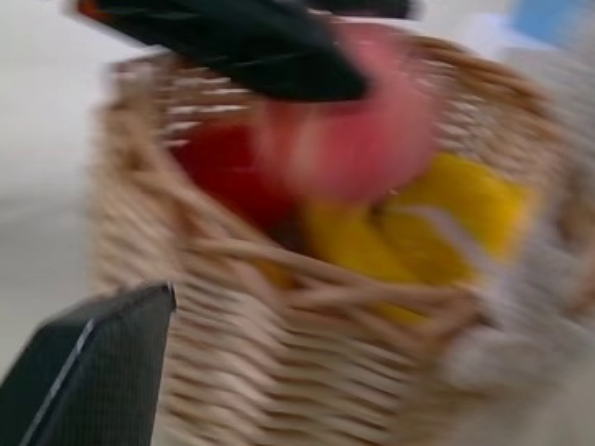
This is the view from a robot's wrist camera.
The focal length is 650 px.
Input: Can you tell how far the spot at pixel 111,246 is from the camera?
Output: Roughly 20.4 centimetres from the viewpoint.
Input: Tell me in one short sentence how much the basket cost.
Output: I can't tell the basket's price from this photo.
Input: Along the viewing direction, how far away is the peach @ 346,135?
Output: Its depth is about 19.3 centimetres.
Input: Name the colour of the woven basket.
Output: Light brown
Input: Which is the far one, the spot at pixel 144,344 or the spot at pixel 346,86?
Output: That's the spot at pixel 346,86.
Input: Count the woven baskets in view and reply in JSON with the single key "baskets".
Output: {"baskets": 1}
